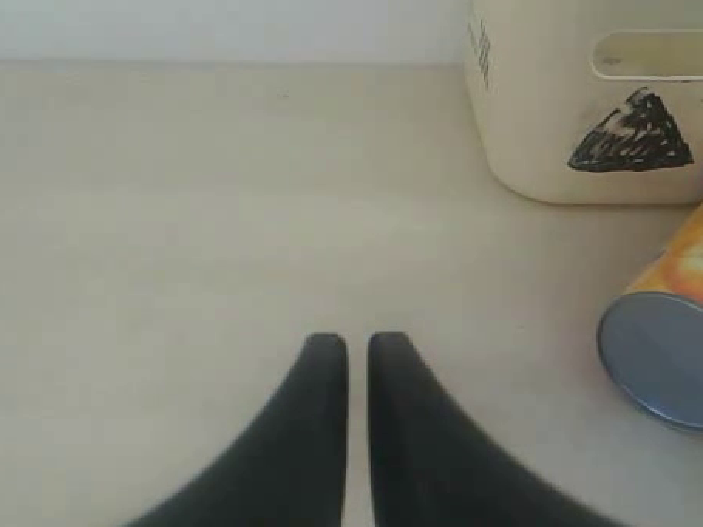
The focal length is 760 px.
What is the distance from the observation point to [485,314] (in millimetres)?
395

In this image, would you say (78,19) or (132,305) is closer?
(132,305)

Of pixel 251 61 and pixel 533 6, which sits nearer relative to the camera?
pixel 533 6

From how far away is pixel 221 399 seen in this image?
35.3 cm

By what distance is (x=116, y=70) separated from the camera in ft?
2.112

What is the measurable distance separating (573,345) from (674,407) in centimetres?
5.7

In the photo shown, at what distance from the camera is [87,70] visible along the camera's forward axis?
0.644 meters

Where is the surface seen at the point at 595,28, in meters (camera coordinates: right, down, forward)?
(0.123, -0.119, 0.378)

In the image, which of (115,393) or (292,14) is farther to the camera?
(292,14)

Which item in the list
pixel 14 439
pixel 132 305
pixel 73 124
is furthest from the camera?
pixel 73 124

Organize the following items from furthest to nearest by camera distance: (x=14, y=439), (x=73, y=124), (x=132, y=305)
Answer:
(x=73, y=124)
(x=132, y=305)
(x=14, y=439)

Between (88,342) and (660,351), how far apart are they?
0.266 metres

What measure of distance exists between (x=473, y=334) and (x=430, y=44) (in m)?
0.341

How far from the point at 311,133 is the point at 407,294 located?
7.61 inches

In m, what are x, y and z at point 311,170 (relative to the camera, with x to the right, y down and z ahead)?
(-0.027, -0.063, 0.511)

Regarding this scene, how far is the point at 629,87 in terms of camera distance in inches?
15.87

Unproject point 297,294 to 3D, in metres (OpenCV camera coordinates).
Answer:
(-0.029, 0.016, 0.411)

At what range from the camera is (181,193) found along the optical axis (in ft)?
1.607

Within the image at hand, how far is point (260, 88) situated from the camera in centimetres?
61.5

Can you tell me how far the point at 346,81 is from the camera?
62.8 cm

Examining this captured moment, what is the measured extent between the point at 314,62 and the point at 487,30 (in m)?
0.242

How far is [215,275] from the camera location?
1.387 ft

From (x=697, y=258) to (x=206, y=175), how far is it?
1.025 ft
